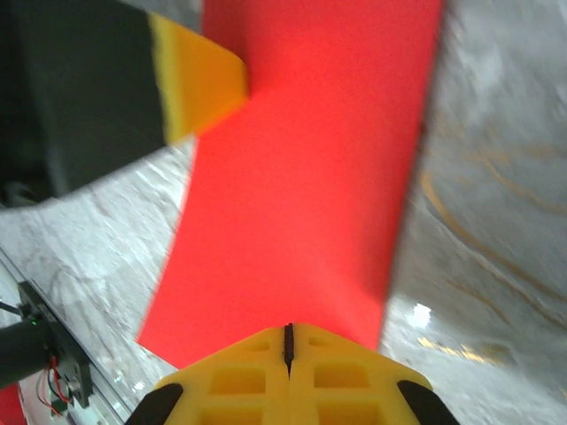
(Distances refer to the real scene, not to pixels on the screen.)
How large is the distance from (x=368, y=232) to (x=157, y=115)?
7.1 centimetres

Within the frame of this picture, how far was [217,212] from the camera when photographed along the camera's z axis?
15.4 cm

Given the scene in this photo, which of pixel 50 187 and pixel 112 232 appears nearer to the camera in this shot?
pixel 50 187

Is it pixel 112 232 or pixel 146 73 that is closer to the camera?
pixel 146 73

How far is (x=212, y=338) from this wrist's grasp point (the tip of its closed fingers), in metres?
0.099

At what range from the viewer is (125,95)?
0.094 metres

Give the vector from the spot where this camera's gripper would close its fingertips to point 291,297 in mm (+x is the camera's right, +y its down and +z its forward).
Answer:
(2, -2, 41)

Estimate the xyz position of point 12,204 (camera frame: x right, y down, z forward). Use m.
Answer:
(-0.079, -0.003, 0.099)

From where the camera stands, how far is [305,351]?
7.5 centimetres

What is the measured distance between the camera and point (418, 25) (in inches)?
3.35

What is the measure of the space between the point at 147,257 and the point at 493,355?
0.599 feet

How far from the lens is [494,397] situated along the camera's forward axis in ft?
0.303

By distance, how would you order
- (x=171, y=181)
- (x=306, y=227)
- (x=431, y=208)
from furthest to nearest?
(x=171, y=181)
(x=306, y=227)
(x=431, y=208)

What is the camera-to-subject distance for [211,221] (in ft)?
0.518

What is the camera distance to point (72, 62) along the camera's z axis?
86mm

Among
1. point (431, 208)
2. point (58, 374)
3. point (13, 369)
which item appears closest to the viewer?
point (431, 208)

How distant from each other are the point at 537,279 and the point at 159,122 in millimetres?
106

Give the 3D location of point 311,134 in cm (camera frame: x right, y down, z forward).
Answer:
(0.9, -2.6, 11.3)

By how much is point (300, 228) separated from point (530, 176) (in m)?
0.070

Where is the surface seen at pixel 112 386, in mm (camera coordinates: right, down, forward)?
(-157, 159, 314)

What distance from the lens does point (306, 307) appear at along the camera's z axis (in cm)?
13.1

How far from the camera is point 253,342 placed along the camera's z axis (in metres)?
0.081

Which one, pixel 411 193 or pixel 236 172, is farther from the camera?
pixel 236 172

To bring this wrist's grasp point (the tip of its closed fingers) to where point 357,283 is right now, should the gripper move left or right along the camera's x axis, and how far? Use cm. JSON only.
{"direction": "right", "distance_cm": 2.3}

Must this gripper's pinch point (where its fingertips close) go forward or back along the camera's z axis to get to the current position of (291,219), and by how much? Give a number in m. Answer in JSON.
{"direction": "forward", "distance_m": 0.033}

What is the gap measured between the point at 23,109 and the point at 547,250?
0.445 feet

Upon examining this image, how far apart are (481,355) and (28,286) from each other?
53.3 cm
